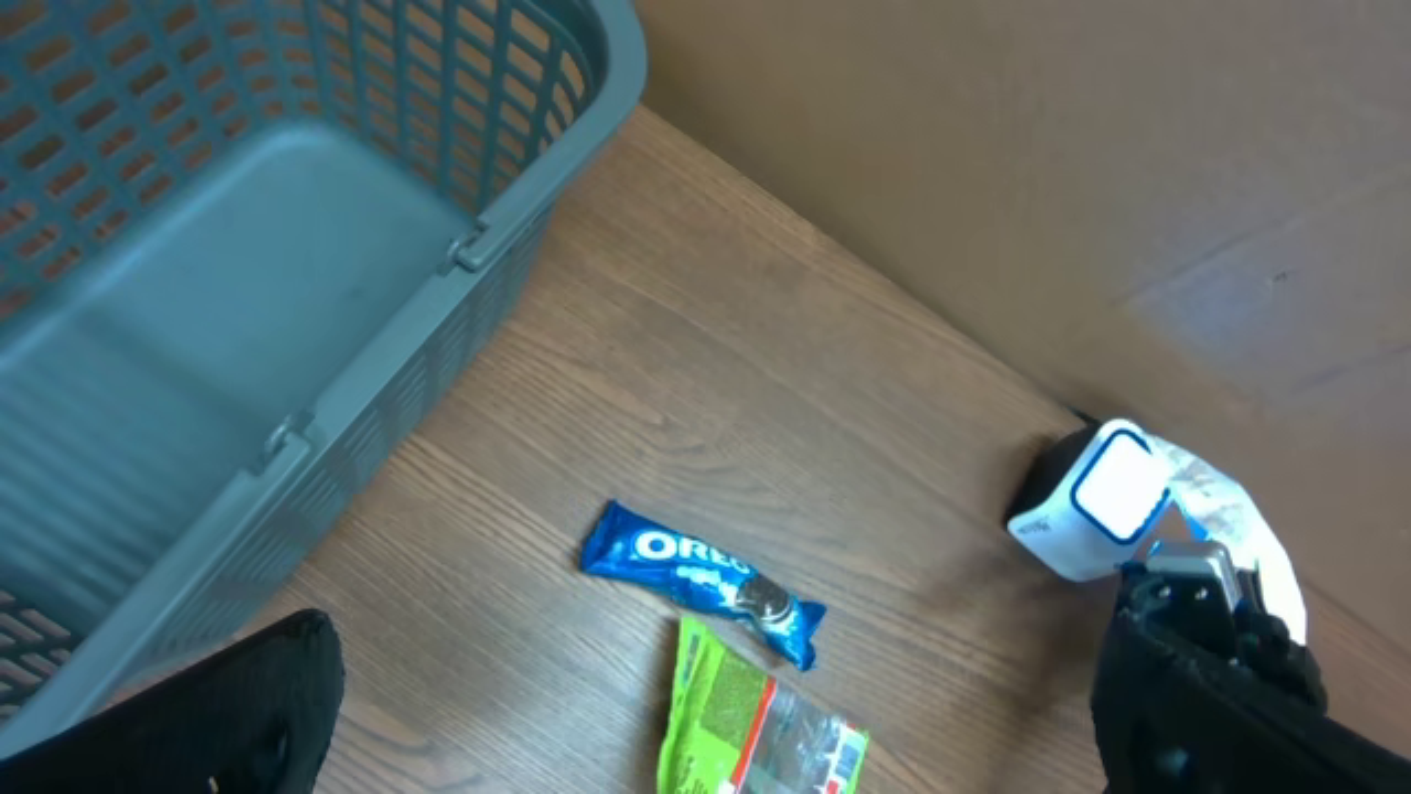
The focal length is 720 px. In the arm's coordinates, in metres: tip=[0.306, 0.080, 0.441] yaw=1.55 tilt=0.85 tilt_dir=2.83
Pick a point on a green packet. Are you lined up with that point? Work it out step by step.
Green packet: pixel (757, 742)
Spot straight below the gripper: (500, 654)
Error right in the picture ≈ 0.176 m
Error up in the picture ≈ -0.055 m
Picture right, in the arm's axes = (cos(yaw), sin(yaw)) = (cos(1.55), sin(1.55)) = (0.021, 1.000)
Picture up, in the arm's axes = (-sin(yaw), cos(yaw)) = (-1.000, 0.021)
Move = error right × picture right + error up × picture up = 0.176 × (0.021, 1.000) + (-0.055) × (-1.000, 0.021) = (0.059, 0.175) m
Target = tip + move = (0.306, 0.080) + (0.059, 0.175) = (0.365, 0.255) m
Distance to move = √(0.059² + 0.175²) = 0.185 m
Lined up (within 0.02 m)? 0.185 ≥ 0.02, so no
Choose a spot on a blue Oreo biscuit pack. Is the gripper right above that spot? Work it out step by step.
Blue Oreo biscuit pack: pixel (640, 552)
Spot straight below the gripper: (500, 654)
Error right in the picture ≈ 0.089 m
Error up in the picture ≈ 0.071 m
Picture right, in the arm's axes = (cos(yaw), sin(yaw)) = (cos(1.55), sin(1.55)) = (0.021, 1.000)
Picture up, in the arm's axes = (-sin(yaw), cos(yaw)) = (-1.000, 0.021)
Move = error right × picture right + error up × picture up = 0.089 × (0.021, 1.000) + 0.071 × (-1.000, 0.021) = (-0.069, 0.090) m
Target = tip + move = (0.306, 0.080) + (-0.069, 0.090) = (0.237, 0.170) m
Distance to move = √((-0.069)² + 0.090²) = 0.113 m
Lined up (within 0.02 m)? 0.113 ≥ 0.02, so no
